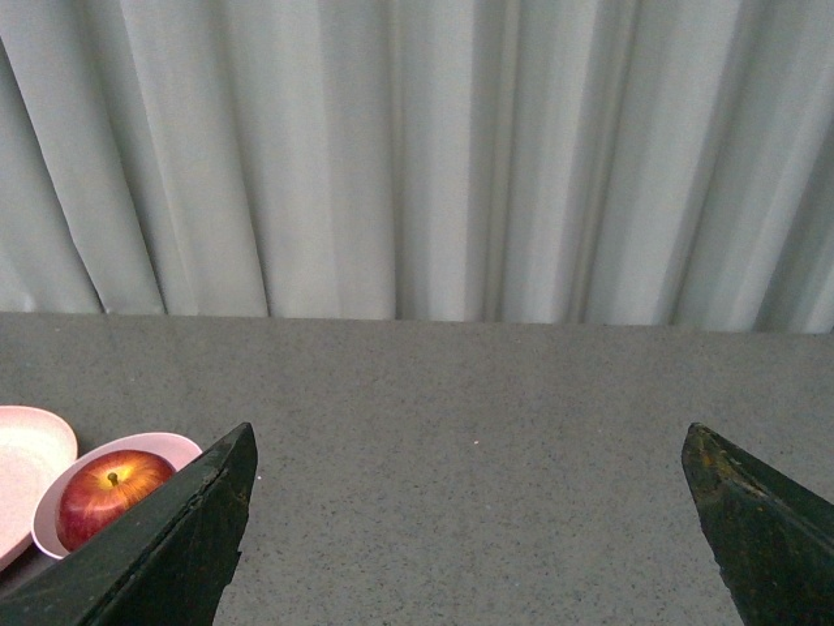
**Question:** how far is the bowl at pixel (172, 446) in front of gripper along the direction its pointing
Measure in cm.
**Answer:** 25.7 cm

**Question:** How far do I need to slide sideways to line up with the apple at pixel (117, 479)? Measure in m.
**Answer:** left by 0.223 m

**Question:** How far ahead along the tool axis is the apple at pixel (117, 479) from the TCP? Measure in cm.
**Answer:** 18.4 cm

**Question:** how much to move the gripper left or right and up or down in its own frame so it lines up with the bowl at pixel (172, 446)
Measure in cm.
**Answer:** left by 22.2 cm, down by 25.1 cm

